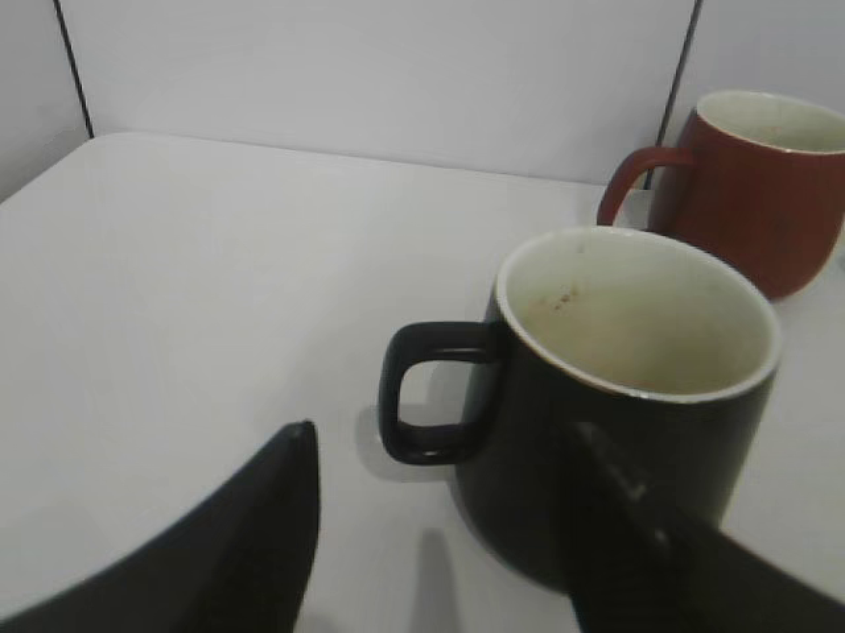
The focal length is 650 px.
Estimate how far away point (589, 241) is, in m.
0.225
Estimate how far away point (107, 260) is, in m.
0.333
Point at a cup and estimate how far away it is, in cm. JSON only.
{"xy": [621, 330], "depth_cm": 23.8}
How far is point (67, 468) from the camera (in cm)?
23.1
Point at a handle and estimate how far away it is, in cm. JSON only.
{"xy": [420, 342], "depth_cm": 19.2}
